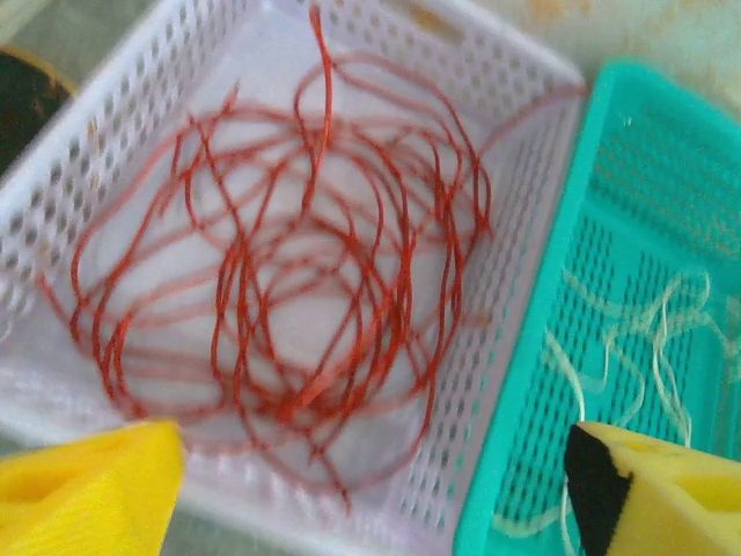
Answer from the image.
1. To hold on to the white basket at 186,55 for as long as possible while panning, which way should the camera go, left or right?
left
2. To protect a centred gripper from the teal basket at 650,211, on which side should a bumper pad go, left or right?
right
